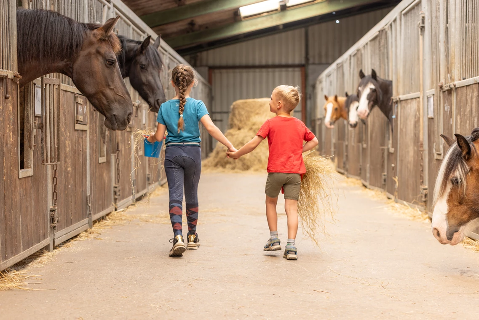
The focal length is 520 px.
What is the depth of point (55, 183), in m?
3.93
